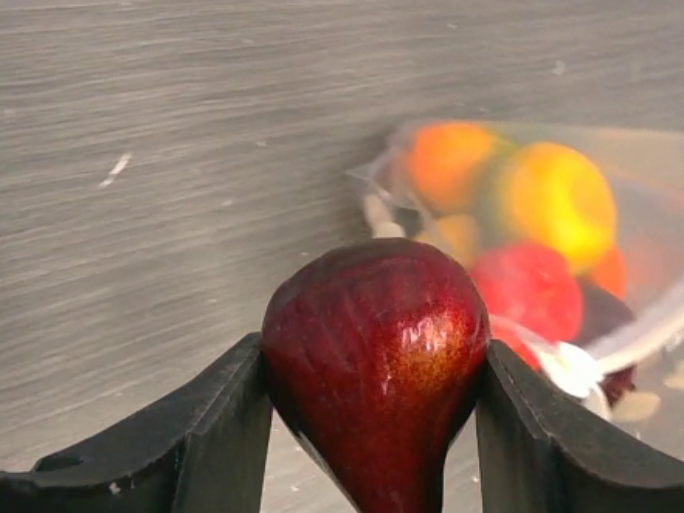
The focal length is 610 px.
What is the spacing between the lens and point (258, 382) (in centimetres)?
12.3

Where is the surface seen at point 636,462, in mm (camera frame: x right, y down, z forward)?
(36, 25, 71)

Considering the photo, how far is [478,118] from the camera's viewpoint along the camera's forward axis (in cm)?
43.8

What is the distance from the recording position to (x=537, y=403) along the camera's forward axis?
0.320 feet

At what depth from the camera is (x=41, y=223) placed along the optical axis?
0.316 metres

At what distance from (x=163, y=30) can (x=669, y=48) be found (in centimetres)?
44.1

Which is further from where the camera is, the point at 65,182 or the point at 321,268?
the point at 65,182

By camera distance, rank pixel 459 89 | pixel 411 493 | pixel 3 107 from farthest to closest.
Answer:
pixel 459 89, pixel 3 107, pixel 411 493

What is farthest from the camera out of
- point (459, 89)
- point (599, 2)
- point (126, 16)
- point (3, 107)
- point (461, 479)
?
point (599, 2)

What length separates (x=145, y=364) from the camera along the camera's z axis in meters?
0.326

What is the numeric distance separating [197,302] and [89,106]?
0.391ft

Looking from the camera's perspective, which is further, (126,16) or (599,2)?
(599,2)

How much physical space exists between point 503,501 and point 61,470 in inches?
2.55

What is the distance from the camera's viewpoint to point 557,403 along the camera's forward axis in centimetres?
9.7

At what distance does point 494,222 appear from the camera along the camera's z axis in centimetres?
31.6

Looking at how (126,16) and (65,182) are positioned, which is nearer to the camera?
(65,182)

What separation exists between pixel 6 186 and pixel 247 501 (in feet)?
0.865

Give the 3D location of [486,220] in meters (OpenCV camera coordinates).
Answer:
(0.077, -0.019, 0.321)

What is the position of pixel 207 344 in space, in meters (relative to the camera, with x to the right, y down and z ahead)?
(-0.074, 0.049, 0.340)

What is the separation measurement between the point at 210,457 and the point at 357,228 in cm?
30.6

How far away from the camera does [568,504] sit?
64 millimetres

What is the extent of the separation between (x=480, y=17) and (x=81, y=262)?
12.79 inches

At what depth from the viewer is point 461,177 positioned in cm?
34.7
